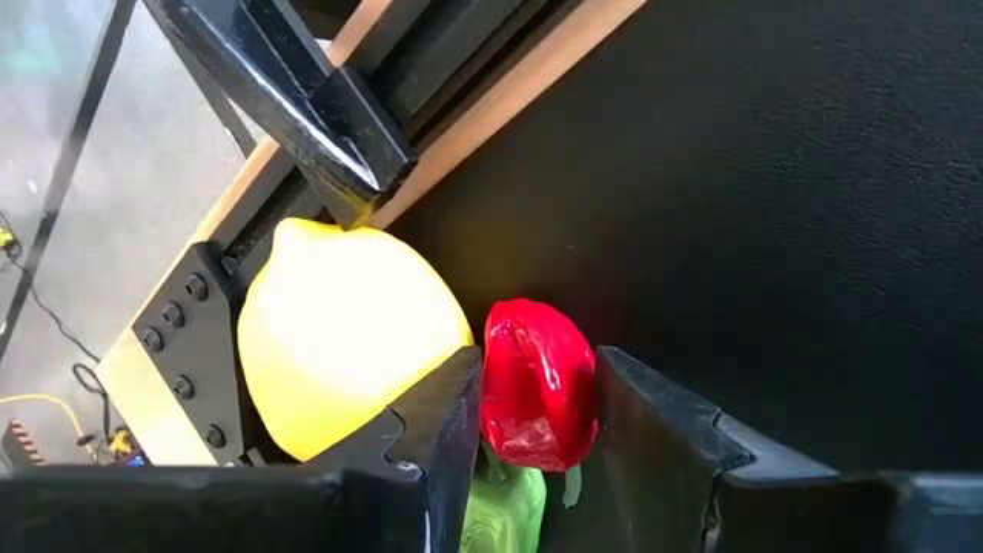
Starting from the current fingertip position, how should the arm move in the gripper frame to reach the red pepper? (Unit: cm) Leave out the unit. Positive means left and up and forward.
[0.1, -0.4, -0.3]
